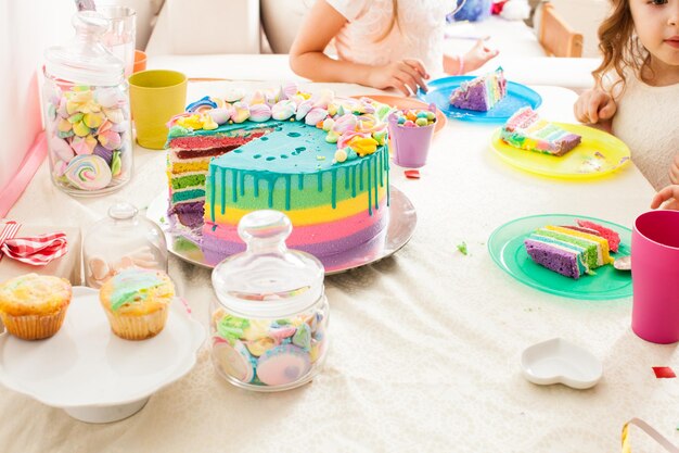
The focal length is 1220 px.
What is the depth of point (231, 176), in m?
1.330
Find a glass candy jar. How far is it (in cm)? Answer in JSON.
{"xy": [88, 113], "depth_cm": 145.8}
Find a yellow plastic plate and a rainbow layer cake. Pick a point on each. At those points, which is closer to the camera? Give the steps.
Yellow plastic plate: pixel (575, 160), depth ≈ 161.4 cm
Rainbow layer cake: pixel (281, 167), depth ≈ 133.2 cm
Depths: 133.2 < 161.4
Closer: rainbow layer cake
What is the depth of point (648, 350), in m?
1.210
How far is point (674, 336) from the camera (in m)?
1.212
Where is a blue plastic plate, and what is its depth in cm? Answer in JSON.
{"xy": [489, 116], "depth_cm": 175.1}
